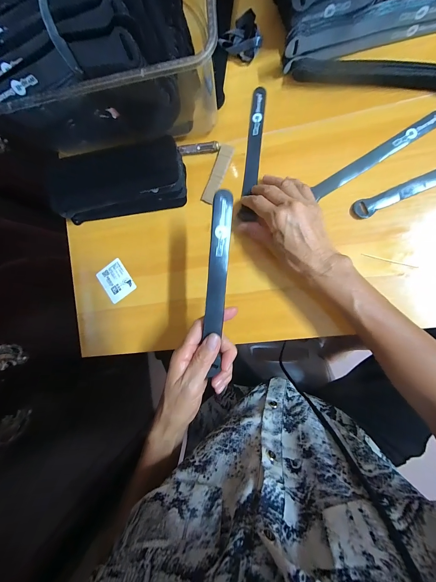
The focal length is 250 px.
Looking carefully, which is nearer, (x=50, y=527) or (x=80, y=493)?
(x=50, y=527)

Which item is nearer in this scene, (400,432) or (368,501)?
(368,501)

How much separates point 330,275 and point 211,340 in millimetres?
153

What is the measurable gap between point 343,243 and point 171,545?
37.6 centimetres

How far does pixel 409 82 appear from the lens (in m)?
0.325

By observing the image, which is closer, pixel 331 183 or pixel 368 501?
pixel 368 501

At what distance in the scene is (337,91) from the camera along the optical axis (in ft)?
1.138

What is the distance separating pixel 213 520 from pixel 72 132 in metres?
0.489

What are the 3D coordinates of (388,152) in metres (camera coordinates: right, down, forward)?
(0.229, -0.186, 0.333)

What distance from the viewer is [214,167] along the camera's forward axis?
0.374 metres

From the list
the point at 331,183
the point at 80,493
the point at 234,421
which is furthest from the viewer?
the point at 80,493

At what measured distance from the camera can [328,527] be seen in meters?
0.196

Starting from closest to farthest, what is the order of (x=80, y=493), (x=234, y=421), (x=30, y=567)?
(x=234, y=421)
(x=30, y=567)
(x=80, y=493)

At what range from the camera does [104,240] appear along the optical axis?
416 mm

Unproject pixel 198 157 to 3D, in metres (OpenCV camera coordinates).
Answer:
(-0.030, -0.203, 0.377)

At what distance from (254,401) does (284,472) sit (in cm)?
10.6

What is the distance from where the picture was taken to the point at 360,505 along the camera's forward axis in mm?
208

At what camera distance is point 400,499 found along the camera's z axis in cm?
20.8

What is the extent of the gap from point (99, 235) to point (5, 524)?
51.6 centimetres

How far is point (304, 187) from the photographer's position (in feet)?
1.033

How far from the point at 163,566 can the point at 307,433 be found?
7.16 inches

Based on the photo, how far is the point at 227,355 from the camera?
0.280 meters

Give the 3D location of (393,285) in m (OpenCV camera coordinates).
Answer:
(0.240, -0.008, 0.339)
